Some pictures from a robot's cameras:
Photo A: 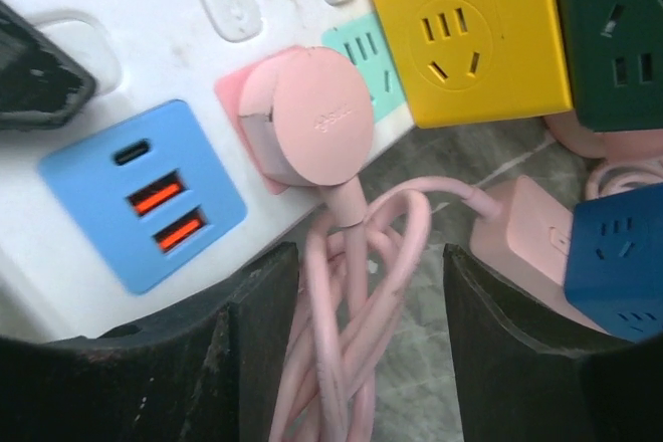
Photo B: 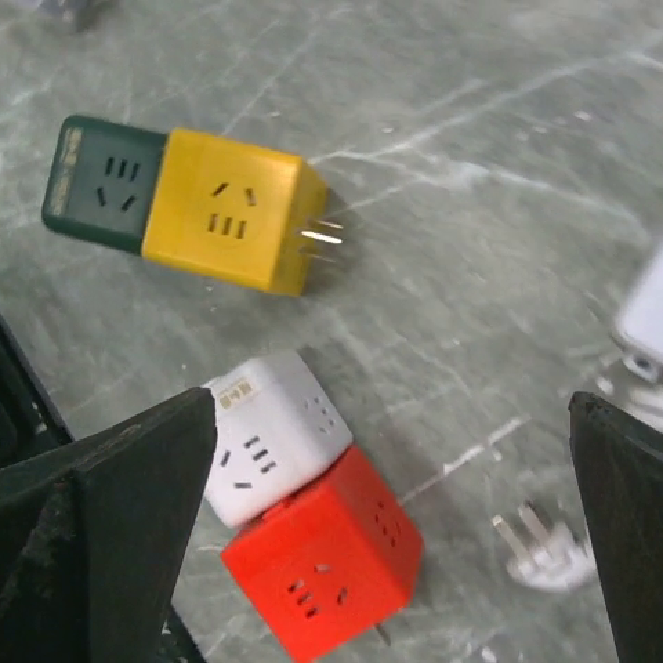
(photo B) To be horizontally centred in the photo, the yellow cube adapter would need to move right.
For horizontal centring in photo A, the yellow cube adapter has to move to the left.
